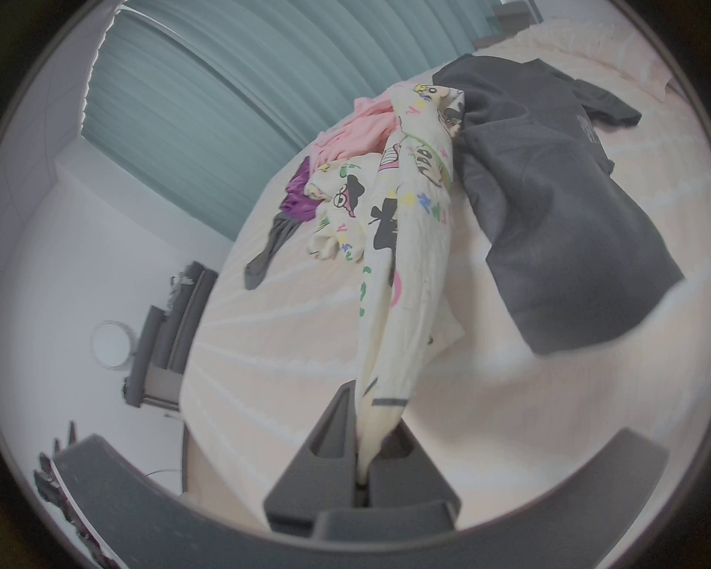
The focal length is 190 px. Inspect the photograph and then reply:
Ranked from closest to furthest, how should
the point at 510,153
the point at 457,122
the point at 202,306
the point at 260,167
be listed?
1. the point at 510,153
2. the point at 457,122
3. the point at 260,167
4. the point at 202,306

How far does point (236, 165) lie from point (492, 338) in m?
2.01

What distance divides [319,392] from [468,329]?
0.464 feet

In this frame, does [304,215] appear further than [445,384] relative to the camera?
Yes

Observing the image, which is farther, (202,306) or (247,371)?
(202,306)

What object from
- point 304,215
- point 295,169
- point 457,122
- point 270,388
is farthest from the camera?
point 295,169

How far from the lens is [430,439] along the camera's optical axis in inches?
3.85

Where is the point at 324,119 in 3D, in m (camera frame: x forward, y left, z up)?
(1.065, 0.214, 1.139)

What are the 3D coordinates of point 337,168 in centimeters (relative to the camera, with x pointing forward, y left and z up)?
(22.5, 2.2, 15.0)

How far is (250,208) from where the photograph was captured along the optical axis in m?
1.80

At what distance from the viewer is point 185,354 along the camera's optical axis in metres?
1.45

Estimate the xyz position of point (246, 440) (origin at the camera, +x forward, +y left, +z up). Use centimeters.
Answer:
(19.4, 14.8, -21.2)

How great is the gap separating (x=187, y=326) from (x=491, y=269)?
2326 mm

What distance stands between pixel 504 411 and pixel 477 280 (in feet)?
0.29

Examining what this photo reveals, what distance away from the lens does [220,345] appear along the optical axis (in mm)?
387

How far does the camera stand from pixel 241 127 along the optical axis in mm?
1067

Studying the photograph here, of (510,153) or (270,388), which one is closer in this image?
(510,153)

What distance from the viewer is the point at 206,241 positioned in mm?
1893

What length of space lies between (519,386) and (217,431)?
428 mm

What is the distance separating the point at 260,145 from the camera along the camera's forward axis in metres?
1.22

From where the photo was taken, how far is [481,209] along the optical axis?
0.13 metres

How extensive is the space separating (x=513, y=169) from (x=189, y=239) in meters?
2.59

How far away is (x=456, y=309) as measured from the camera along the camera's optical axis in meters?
0.13
